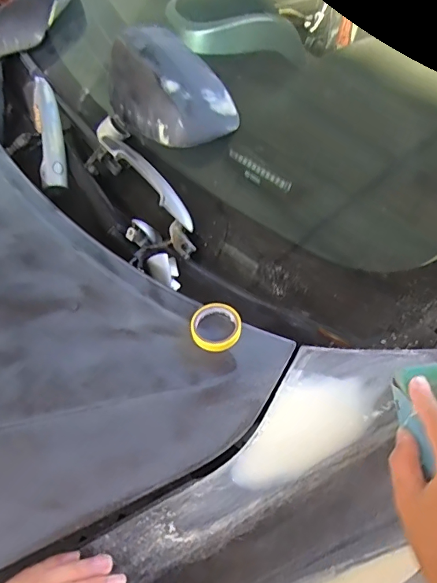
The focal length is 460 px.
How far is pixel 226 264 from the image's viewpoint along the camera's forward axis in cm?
53.5

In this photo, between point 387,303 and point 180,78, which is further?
point 180,78

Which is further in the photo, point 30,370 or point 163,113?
point 163,113

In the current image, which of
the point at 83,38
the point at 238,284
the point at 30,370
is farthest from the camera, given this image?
the point at 83,38

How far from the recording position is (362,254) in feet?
1.599

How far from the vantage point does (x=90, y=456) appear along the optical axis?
1.244 ft

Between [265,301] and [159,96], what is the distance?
0.280 meters

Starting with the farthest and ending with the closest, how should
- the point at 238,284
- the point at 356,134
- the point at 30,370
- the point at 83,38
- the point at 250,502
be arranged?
the point at 83,38 > the point at 356,134 > the point at 238,284 > the point at 30,370 > the point at 250,502

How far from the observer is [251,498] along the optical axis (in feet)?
1.271

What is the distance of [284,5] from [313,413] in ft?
5.639

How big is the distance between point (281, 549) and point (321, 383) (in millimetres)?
163

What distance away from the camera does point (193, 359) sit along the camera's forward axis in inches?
16.82

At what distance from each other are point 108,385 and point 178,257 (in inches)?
7.46

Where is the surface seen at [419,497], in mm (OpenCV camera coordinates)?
(149, 152, 340)

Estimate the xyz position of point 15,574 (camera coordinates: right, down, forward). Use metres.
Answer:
(-0.159, 0.221, 0.360)

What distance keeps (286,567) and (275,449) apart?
14.9 cm

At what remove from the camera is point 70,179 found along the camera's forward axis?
0.621 meters

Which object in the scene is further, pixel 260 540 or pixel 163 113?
pixel 163 113

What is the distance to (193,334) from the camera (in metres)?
0.439

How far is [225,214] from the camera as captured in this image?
0.544 m

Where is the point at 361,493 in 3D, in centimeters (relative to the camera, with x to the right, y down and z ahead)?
(13.3, 18.8, 42.8)

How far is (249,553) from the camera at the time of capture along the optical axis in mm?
413

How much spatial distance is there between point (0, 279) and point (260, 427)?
1.050 ft
